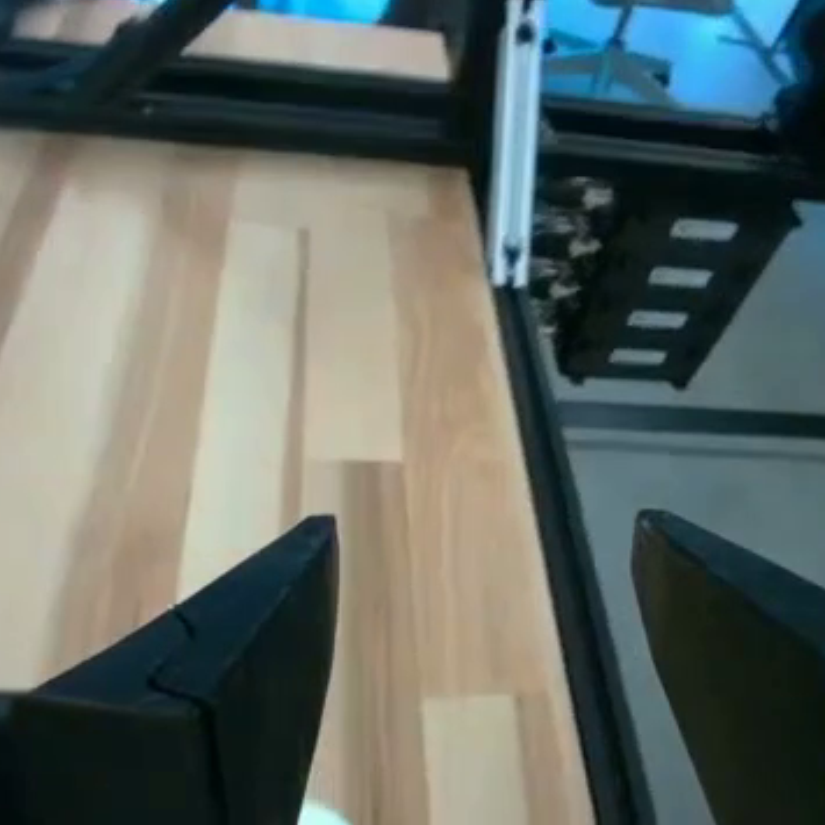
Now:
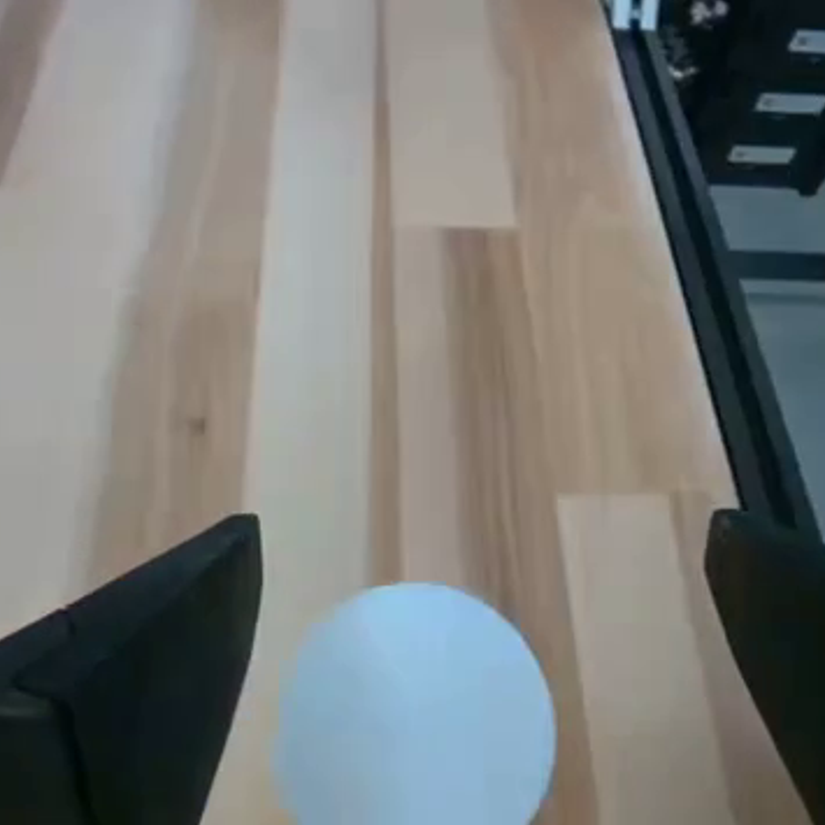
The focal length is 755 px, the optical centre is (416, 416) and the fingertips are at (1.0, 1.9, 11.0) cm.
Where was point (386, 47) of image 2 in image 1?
[307, 299]
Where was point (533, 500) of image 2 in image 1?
[403, 705]
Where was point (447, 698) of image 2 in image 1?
out of view
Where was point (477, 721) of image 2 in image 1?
out of view
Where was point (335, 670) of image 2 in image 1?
out of view
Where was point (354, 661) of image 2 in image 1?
out of view
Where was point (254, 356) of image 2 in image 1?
[179, 577]
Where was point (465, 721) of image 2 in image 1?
out of view
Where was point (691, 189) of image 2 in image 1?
[546, 426]
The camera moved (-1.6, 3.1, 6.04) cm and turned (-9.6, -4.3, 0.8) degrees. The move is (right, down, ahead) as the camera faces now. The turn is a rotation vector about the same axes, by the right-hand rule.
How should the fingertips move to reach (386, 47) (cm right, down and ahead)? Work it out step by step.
Match in image 1: (307, 299)
Lens distortion: small
Corrected for the turn = (307, 299) rotated by (9.6, 4.3, -0.8) degrees = (359, 167)
Disparity in y = 167 - 47 = 120 px
Pixels from centre = 167 - 416 = -249 px
Depth = (focal length * move down - pixels from centre * move ahead) / disparity = (755 * 3.1 - (-249) * 6.04) / 120 = (2340.5 - (-1503.96)) / 120 = 3844.46 / 120 = 32.0 cm
Right of the camera = (x - centre x) * depth / focal length = (386 - 416) * 32.0 / 755 = -1.3 cm
Down from the camera = (y - centre y) * depth / focal length = (47 - 416) * 32.0 / 755 = -15.6 cm
From the fingertips = (right, down, depth) - fingertips = (-1.3, -15.6, 32.0) - (1.0, 1.9, 11.0) = (-2.3, -17.5, 21.0) cm
Is that point where the fingertips would close? no
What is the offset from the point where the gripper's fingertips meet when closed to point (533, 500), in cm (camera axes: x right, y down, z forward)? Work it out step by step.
Match in image 1: (403, 705)
Lens distortion: small
Corrected for the turn = (403, 705) rotated by (9.6, 4.3, -0.8) degrees = (462, 568)
Disparity in x = 462 - 533 = -71 px
Pixels from centre = 462 - 416 = 46 px
Depth = (focal length * move right - pixels from centre * move ahead) / disparity = (755 * (-1.6) - 46 * 6.04) / (-71) = (-1208 - 277.84) / (-71) = -1485.84 / (-71) = 20.9 cm
Right of the camera = (x - centre x) * depth / focal length = (533 - 416) * 20.9 / 755 = 3.2 cm
Down from the camera = (y - centre y) * depth / focal length = (500 - 416) * 20.9 / 755 = 2.3 cm
From the fingertips = (right, down, depth) - fingertips = (3.2, 2.3, 20.9) - (1.0, 1.9, 11.0) = (2.2, 0.4, 9.9) cm
Is that point where the fingertips would close? no
